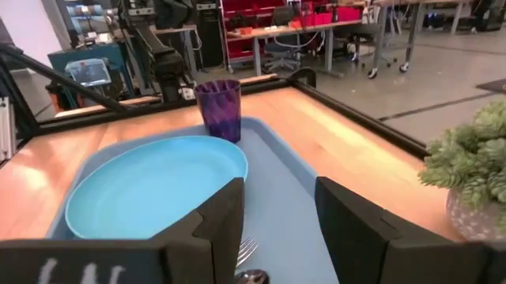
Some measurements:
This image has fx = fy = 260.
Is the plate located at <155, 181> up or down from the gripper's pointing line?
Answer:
Down
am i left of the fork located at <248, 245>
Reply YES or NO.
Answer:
NO
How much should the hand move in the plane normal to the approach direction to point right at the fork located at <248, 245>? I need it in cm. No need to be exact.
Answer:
Left by 2 centimetres, then down by 15 centimetres
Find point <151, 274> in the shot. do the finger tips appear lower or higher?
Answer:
Higher
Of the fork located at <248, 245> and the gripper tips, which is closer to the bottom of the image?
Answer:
The fork located at <248, 245>
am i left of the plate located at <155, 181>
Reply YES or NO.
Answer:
NO
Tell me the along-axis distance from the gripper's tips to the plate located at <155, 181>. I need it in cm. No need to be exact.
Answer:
Approx. 26 centimetres
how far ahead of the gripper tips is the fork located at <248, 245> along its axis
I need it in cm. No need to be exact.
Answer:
Approx. 13 centimetres
